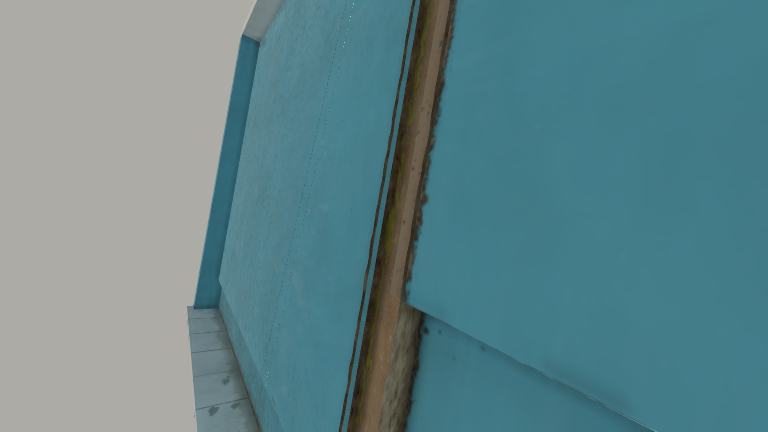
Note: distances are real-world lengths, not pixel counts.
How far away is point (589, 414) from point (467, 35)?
2.026 ft

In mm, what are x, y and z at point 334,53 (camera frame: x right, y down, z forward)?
(-208, -684, 1192)

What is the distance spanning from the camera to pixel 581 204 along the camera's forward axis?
0.341m

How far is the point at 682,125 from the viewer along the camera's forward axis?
28.1cm

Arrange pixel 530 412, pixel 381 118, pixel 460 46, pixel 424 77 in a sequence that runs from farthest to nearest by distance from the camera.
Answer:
pixel 381 118 → pixel 424 77 → pixel 460 46 → pixel 530 412

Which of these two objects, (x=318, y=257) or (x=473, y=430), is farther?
(x=318, y=257)

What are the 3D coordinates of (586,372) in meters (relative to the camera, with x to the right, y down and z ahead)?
(0.225, 0.174, 0.315)

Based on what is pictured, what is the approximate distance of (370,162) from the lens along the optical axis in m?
0.846

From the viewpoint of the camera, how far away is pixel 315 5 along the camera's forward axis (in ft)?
4.917

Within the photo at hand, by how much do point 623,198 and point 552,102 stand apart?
0.520ft

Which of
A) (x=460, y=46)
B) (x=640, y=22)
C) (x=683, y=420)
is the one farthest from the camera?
(x=460, y=46)

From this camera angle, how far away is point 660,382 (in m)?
0.269

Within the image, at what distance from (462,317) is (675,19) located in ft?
1.434

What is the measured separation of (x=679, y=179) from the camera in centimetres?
27.8

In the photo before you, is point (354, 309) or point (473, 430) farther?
point (354, 309)

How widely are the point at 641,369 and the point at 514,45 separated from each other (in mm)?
453

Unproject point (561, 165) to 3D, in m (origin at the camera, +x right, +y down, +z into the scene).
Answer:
(0.229, -0.065, 0.365)

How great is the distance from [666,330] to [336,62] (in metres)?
1.248

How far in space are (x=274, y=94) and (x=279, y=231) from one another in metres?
1.077

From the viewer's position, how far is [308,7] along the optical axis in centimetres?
159.8

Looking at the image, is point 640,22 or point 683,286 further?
point 640,22

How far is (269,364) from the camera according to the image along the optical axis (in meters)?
1.287

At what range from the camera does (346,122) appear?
3.319ft
